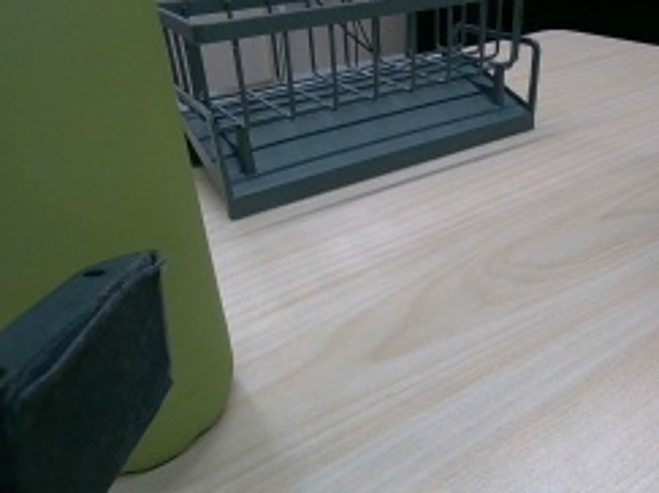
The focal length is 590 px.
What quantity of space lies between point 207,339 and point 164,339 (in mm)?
93

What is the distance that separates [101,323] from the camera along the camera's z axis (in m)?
0.077

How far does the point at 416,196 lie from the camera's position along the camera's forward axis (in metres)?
0.336

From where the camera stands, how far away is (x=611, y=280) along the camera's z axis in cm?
25.0

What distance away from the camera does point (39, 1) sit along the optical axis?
12.4 centimetres

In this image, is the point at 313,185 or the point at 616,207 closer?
the point at 616,207

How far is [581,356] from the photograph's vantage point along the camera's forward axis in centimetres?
21.2

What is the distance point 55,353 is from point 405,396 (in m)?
0.153

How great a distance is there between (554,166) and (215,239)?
21.0cm

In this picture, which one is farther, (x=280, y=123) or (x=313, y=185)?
(x=280, y=123)

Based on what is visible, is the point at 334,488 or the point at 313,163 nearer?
the point at 334,488

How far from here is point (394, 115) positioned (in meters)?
0.389

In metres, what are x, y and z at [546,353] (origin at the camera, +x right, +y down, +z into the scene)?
(0.082, 0.040, 0.216)

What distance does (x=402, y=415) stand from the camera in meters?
0.198

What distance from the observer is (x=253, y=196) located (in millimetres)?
327

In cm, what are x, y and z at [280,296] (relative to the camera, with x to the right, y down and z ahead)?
(-2.1, 2.2, 26.4)

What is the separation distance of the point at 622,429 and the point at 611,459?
0.54 inches

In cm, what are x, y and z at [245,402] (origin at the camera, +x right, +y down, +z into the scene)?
(-2.9, 5.4, 21.0)

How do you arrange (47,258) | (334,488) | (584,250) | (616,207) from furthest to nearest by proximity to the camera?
(616,207)
(584,250)
(334,488)
(47,258)

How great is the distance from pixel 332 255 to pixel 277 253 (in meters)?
0.028

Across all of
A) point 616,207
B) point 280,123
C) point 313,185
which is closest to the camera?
point 616,207

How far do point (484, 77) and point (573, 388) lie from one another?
0.284m

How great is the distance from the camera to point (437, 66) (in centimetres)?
43.8
